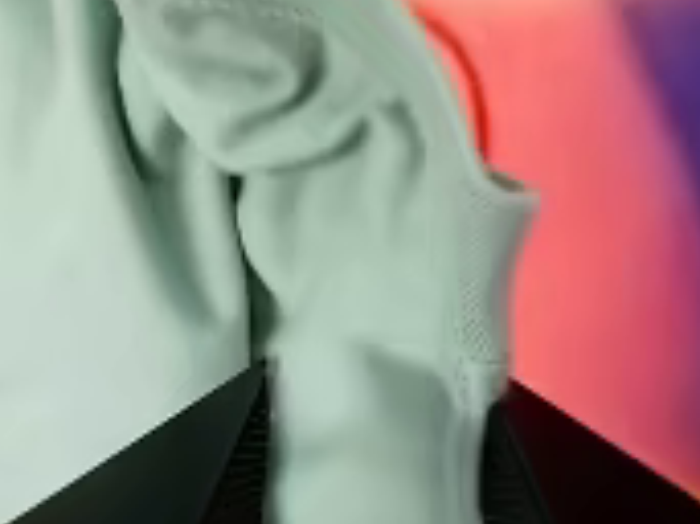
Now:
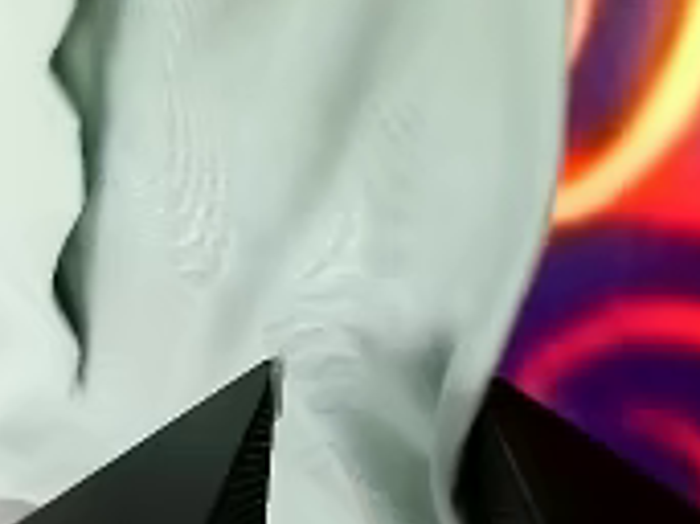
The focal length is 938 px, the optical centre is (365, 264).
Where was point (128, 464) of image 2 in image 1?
on the gripper
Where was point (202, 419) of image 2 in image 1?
on the gripper
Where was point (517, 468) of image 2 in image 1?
on the gripper
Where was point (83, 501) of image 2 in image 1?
on the gripper
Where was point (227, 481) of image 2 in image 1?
on the gripper
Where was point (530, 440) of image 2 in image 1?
on the gripper
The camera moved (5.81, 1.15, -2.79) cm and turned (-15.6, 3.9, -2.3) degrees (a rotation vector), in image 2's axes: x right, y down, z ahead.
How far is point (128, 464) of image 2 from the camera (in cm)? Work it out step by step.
Match in image 1: it moves with the camera, so can't triangulate
Estimated depth: about 14.8 cm
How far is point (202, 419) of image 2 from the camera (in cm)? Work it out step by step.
Match in image 1: it moves with the camera, so can't triangulate
Estimated depth: about 16.7 cm
